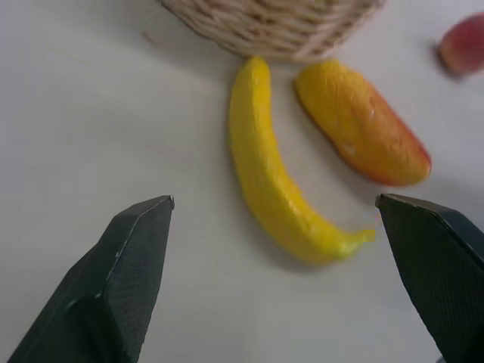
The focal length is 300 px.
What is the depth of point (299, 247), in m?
0.17
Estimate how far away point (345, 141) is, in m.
0.21
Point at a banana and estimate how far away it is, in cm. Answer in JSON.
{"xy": [316, 242], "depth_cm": 16.1}
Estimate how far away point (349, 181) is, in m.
0.23
